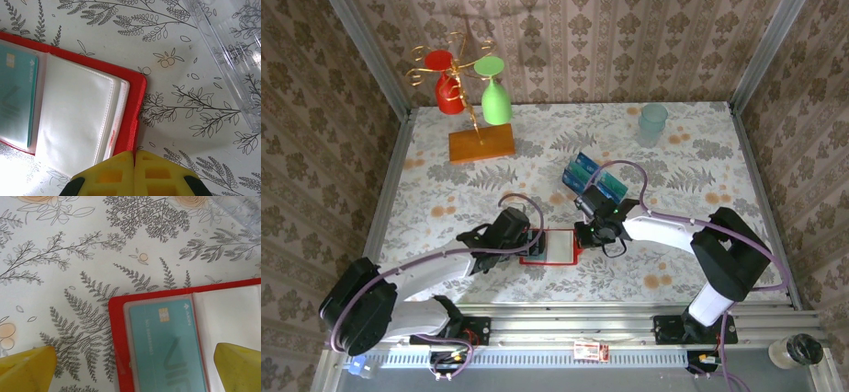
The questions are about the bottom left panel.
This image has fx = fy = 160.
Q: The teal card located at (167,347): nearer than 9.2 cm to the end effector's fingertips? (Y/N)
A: Y
